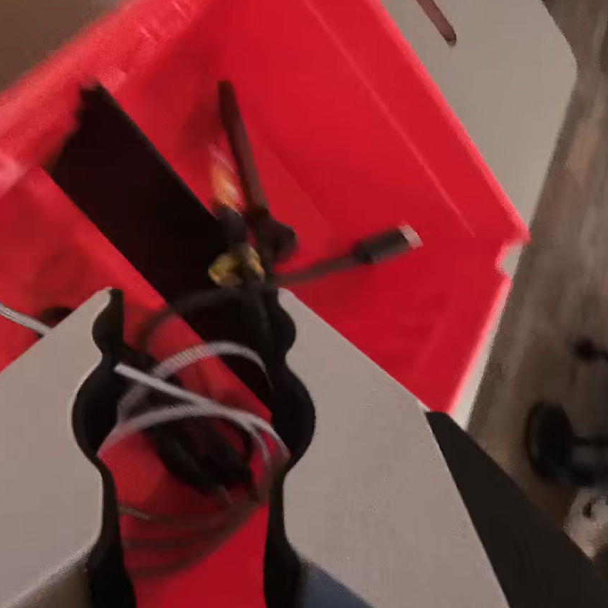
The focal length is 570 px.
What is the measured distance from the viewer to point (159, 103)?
318 mm

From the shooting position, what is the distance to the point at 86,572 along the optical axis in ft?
0.209

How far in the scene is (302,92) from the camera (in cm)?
33.5

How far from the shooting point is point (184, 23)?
0.283 metres

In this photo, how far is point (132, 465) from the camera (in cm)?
26.9

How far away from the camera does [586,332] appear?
2179 mm

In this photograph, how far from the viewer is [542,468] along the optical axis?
5.999 feet
